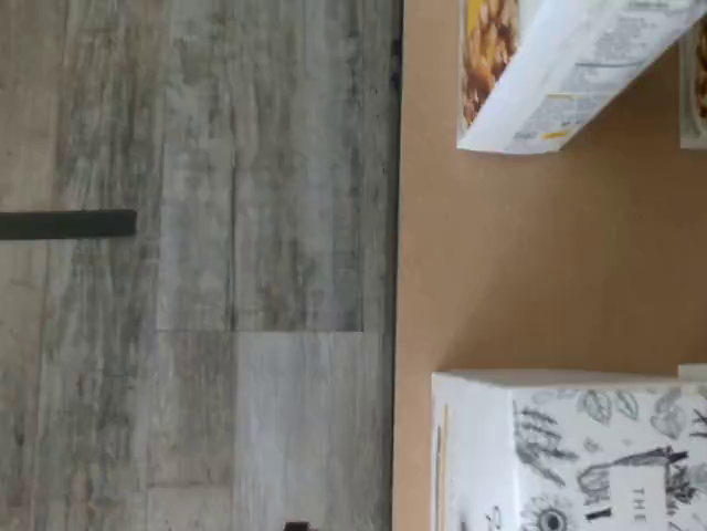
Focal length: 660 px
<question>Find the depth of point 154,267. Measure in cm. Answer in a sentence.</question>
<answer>The depth of point 154,267 is 43.8 centimetres.</answer>
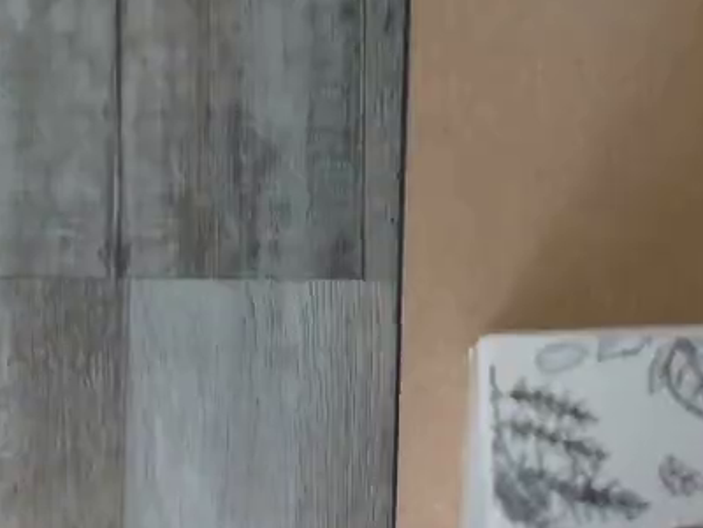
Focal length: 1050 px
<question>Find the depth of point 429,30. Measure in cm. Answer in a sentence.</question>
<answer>The depth of point 429,30 is 30.3 centimetres.</answer>
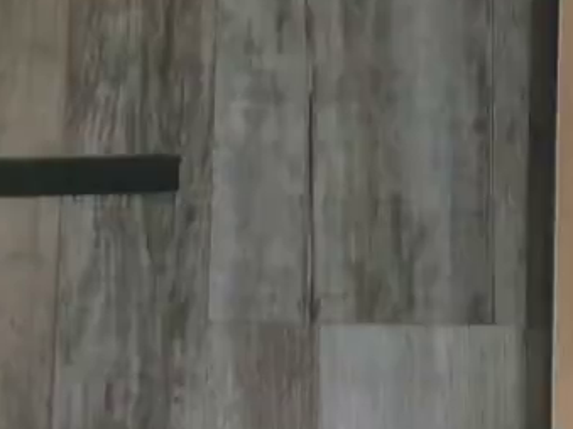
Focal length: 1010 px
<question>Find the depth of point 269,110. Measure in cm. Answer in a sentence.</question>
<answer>The depth of point 269,110 is 49.5 centimetres.</answer>
